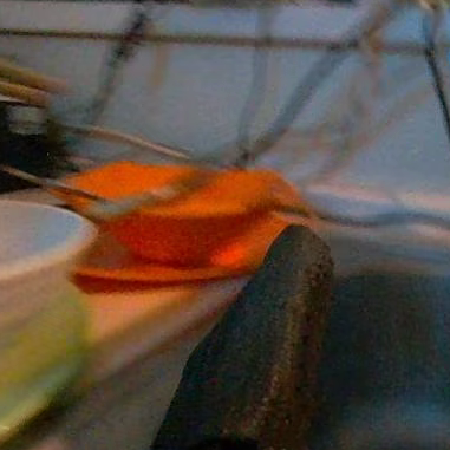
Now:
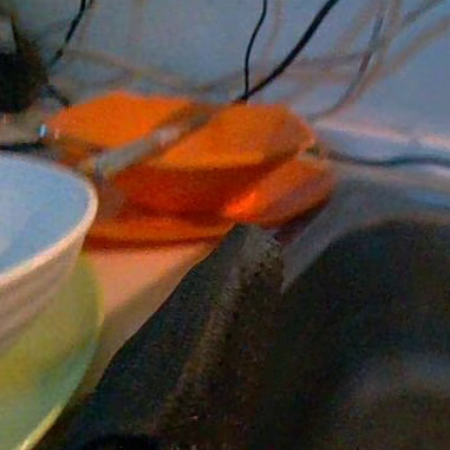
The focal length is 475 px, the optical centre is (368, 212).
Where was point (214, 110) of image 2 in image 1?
[210, 175]
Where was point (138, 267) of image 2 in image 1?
[129, 305]
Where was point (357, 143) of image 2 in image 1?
[343, 205]
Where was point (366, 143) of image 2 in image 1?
[352, 205]
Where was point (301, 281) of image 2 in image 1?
hidden
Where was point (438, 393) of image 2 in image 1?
[422, 445]
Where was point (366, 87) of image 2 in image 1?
[350, 155]
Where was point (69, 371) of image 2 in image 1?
[55, 373]
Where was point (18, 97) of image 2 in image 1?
[40, 173]
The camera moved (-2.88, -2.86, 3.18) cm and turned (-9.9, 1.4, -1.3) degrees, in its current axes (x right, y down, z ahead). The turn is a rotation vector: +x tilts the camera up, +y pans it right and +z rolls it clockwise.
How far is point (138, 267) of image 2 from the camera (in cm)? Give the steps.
Same point in image 1: (129, 305)
Lens distortion: small
Corrected for the turn = (129, 305) rotated by (9.9, -1.4, 1.3) degrees = (118, 217)
Disparity in y = 217 - 267 = -50 px
Pixels from centre = 217 - 212 = 5 px
Depth = (focal length * move down - pixels from centre * move ahead) / disparity = (475 * (-2.86) - 5 * 3.18) / (-50) = (-1358.5 - 15.9) / (-50) = -1374.4 / (-50) = 27.5 cm
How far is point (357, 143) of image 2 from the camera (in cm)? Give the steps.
Same point in image 1: (343, 205)
Lens distortion: small
Corrected for the turn = (343, 205) rotated by (9.9, -1.4, 1.3) degrees = (332, 121)
Disparity in x = 332 - 357 = -25 px
Pixels from centre = 332 - 368 = -36 px
Depth = (focal length * move right - pixels from centre * move ahead) / disparity = (475 * (-2.88) - (-36) * 3.18) / (-25) = (-1368 - (-114.48)) / (-25) = -1253.52 / (-25) = 50.1 cm
